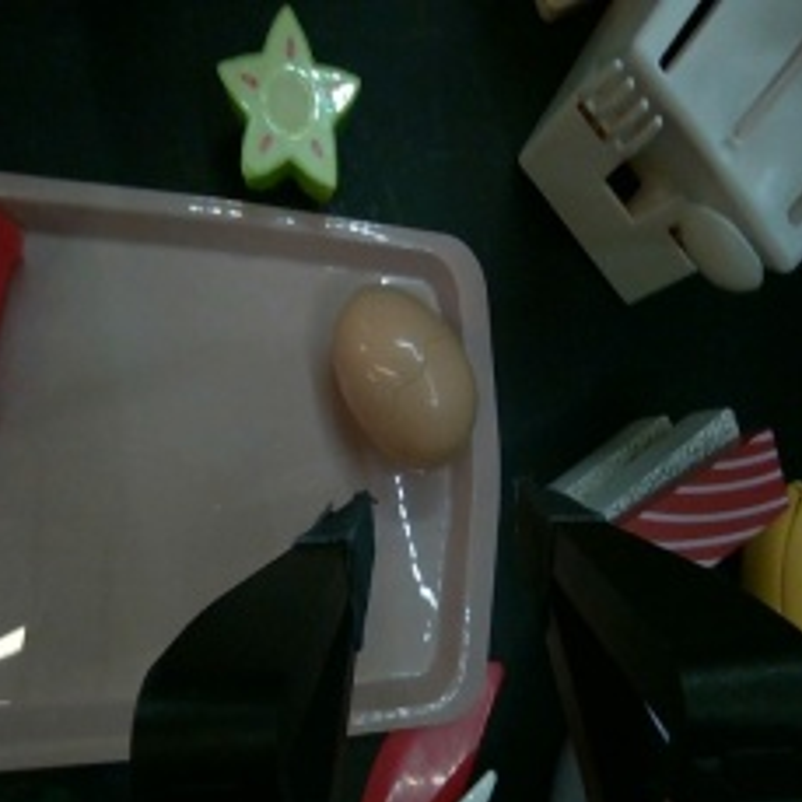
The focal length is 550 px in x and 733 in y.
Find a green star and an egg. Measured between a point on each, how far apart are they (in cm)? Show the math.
Green star: at (292, 106), depth ≈ 18.5 cm
Egg: at (408, 369), depth ≈ 18.4 cm
Offset in the image plane ≈ 7.7 cm
Depth offset = 18.5 - 18.4 = 0.1 cm
Distance = √(offset in the image plane² + depth offset²) = √(7.7² + 0.1²) = 7.7 cm
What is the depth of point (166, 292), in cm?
19.6
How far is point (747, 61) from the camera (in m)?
0.150
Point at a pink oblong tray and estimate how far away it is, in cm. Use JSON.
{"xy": [180, 425], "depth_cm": 19.4}
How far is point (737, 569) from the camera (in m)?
0.258
